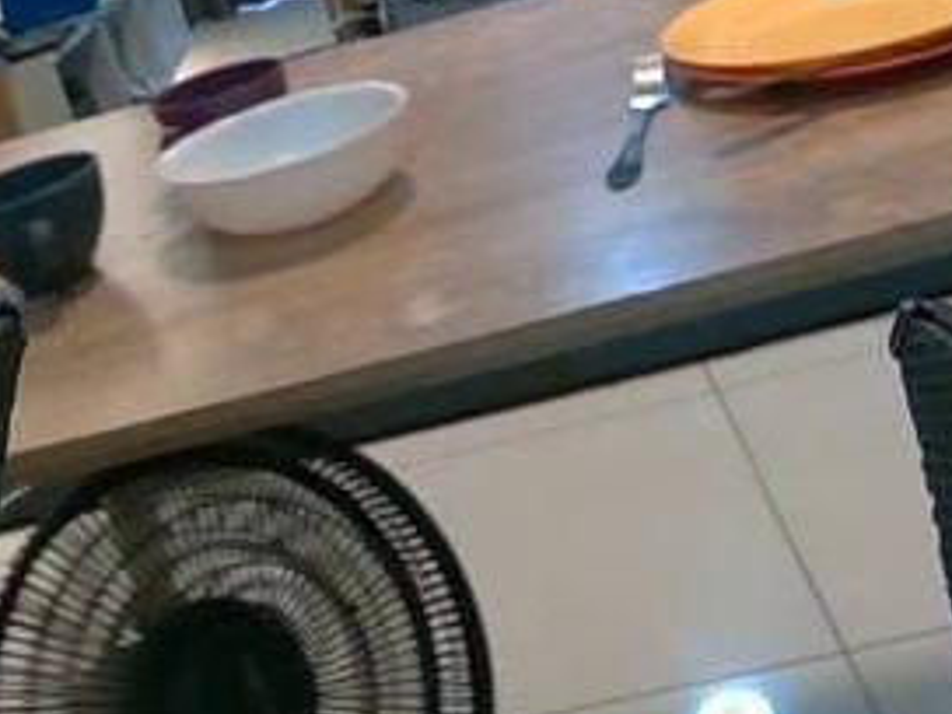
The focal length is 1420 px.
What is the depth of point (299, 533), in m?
0.803
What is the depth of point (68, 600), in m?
0.777
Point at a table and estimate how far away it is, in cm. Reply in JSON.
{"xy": [519, 267], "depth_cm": 61.0}
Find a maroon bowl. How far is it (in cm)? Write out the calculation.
Pixel: (218, 89)
Edges: (157, 121), (282, 64)
Apparent size = sqrt((282 - 157)^2 + (121 - 64)^2) = 137 px
Real size ≈ 8.8 cm
Distance = focal length * real size / apparent size = 1420 * 8.8 / 137 = 91.2 cm
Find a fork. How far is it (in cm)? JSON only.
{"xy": [642, 110], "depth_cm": 76.3}
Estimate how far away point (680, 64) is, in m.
0.768
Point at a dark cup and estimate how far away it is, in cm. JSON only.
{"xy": [33, 218], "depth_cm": 73.9}
